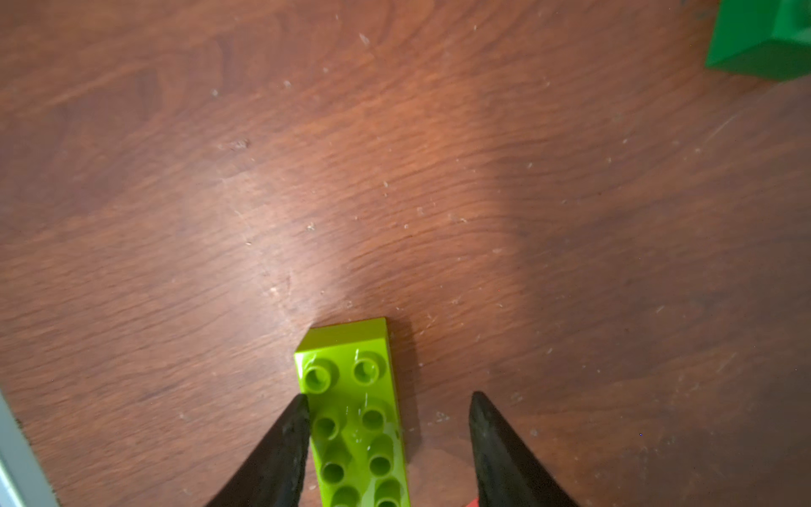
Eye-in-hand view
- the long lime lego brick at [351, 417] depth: 10 cm
